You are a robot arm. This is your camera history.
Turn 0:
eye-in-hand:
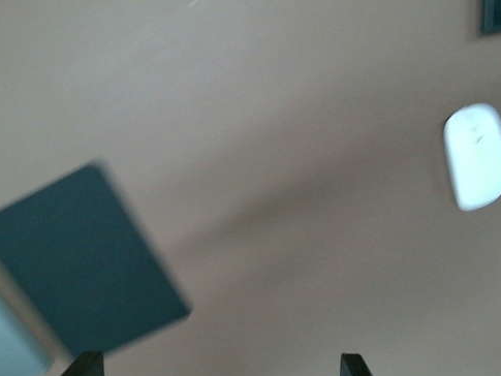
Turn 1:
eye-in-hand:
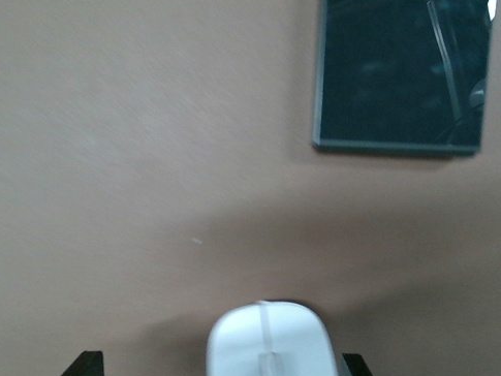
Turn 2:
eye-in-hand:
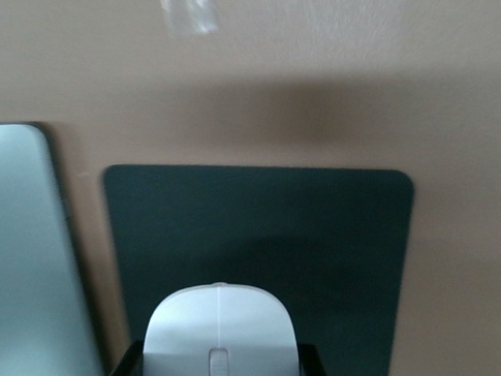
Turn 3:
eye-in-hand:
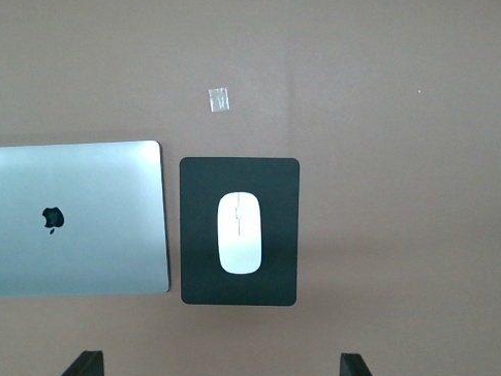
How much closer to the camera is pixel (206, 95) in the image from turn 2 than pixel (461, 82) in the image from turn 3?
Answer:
0.339 meters
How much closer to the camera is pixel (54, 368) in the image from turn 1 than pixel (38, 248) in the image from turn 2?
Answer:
0.030 meters
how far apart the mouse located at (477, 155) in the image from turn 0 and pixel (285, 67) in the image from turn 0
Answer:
About 0.229 meters
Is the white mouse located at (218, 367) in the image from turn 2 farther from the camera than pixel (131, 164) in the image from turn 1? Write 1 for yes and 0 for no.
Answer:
0
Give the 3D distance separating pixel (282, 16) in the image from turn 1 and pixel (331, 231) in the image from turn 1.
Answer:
About 0.103 meters
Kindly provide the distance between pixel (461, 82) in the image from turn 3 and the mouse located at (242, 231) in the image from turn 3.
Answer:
About 0.348 meters
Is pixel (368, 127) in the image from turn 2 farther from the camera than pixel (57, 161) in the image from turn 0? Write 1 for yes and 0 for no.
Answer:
0
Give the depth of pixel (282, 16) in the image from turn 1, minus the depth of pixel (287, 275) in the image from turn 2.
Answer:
-0.031 meters
